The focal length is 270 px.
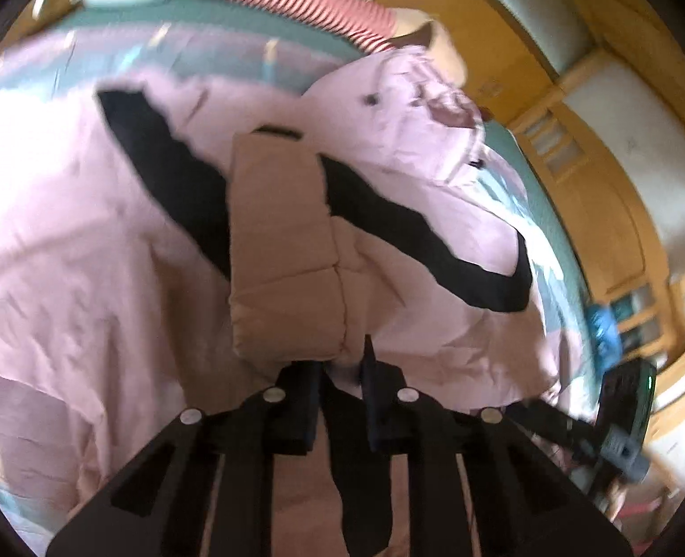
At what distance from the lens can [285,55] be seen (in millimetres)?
341

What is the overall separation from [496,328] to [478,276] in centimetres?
5.7

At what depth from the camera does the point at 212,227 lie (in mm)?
138

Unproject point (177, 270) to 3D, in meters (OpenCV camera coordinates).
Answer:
(-0.084, -0.004, 0.121)

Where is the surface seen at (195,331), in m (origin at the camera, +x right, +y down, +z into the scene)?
(-0.071, 0.026, 0.118)

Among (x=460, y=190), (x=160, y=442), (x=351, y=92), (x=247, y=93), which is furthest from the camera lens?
(x=460, y=190)

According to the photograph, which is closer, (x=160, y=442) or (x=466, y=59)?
(x=160, y=442)

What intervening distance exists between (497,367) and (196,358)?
0.246m

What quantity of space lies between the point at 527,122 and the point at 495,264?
56.26 inches

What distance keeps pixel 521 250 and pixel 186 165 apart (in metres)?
0.375

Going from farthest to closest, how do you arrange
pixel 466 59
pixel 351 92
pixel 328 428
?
pixel 466 59, pixel 351 92, pixel 328 428

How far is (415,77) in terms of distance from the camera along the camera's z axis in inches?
16.42

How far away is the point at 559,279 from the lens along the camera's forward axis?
0.537 m

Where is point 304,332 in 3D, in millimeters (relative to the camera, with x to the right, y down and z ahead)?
(-13, 19, 95)

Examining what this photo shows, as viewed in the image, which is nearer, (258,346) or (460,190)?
(258,346)

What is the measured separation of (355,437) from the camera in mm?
135

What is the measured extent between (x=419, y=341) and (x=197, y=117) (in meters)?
0.234

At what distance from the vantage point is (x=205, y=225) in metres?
0.136

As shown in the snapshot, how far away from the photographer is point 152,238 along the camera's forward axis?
116mm

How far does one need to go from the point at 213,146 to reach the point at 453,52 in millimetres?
848

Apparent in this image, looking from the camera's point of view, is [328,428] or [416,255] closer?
[328,428]

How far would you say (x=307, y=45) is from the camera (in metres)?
0.417

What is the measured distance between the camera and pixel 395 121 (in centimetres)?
27.3
